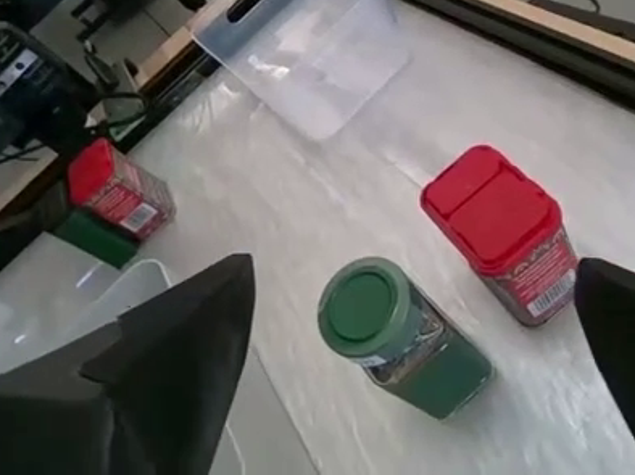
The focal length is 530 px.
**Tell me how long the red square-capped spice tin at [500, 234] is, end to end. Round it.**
From one end to the other, the red square-capped spice tin at [500, 234] is roughly 10 cm.

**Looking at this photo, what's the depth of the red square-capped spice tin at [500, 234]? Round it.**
The red square-capped spice tin at [500, 234] lies at roughly 24 cm from the camera.

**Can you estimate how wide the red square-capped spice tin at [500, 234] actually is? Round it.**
The width of the red square-capped spice tin at [500, 234] is 5 cm.

